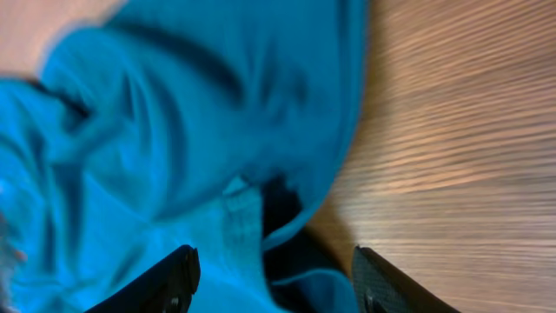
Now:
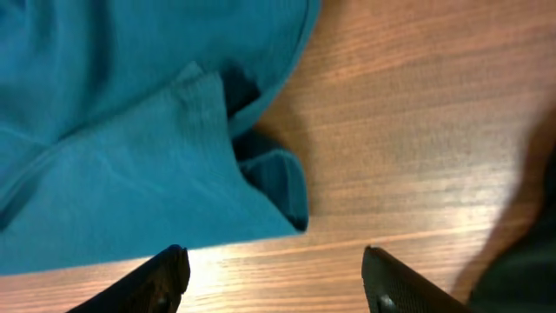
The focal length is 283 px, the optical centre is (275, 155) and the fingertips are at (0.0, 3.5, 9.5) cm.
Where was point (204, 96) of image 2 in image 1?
[245, 211]
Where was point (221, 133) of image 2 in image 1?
[255, 251]
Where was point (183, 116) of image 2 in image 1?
[229, 225]
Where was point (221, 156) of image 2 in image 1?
[255, 273]
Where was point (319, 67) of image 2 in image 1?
[366, 179]
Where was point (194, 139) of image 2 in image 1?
[235, 250]
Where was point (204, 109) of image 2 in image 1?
[244, 223]
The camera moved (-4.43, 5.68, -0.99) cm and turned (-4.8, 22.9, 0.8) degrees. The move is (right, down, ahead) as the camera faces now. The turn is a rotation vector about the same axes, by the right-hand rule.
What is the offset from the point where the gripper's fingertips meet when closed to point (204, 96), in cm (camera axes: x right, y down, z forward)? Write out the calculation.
In image 1: (245, 211)
Lens distortion: small
Corrected for the turn = (245, 211) rotated by (4.8, -22.9, -0.8) degrees = (121, 194)
Disparity in y = 194 − 96 = 98 px
Pixels from centre = 194 − 155 = 39 px
Depth = (focal length × move down − pixels from centre × move ahead) / disparity = (283 × 5.68 − 39 × (-0.99)) / 98 = (1607.44 − (-38.61)) / 98 = 1646.05 / 98 = 16.8 cm
Right of the camera = (x − centre x) × depth / focal length = (204 − 275) × 16.8 / 283 = -4.2 cm
Down from the camera = (y − centre y) × depth / focal length = (96 − 155) × 16.8 / 283 = -3.5 cm
From the fingertips = (right, down, depth) − fingertips = (-4.2, -3.5, 16.8) − (0.0, 3.5, 9.5) = (-4.2, -7.0, 7.3) cm
Between the fingers? no
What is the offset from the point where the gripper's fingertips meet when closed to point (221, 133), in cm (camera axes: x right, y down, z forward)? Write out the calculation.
In image 1: (255, 251)
Lens distortion: small
Corrected for the turn = (255, 251) rotated by (4.8, -22.9, -0.8) degrees = (135, 236)
Disparity in y = 236 − 133 = 103 px
Pixels from centre = 236 − 155 = 81 px
Depth = (focal length × move down − pixels from centre × move ahead) / disparity = (283 × 5.68 − 81 × (-0.99)) / 103 = (1607.44 − (-80.19)) / 103 = 1687.63 / 103 = 16.4 cm
Right of the camera = (x − centre x) × depth / focal length = (221 − 275) × 16.4 / 283 = -3.1 cm
Down from the camera = (y − centre y) × depth / focal length = (133 − 155) × 16.4 / 283 = -1.3 cm
From the fingertips = (right, down, depth) − fingertips = (-3.1, -1.3, 16.4) − (0.0, 3.5, 9.5) = (-3.1, -4.8, 6.9) cm
Between the fingers? no
